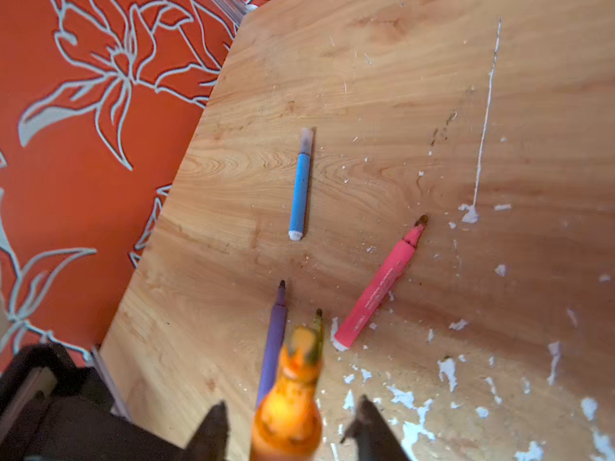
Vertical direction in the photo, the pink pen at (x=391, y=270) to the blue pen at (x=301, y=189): up.
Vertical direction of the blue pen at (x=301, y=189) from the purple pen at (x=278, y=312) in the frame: up
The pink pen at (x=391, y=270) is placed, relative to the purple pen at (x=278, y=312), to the right in this shot.
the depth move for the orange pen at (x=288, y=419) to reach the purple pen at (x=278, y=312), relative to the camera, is farther
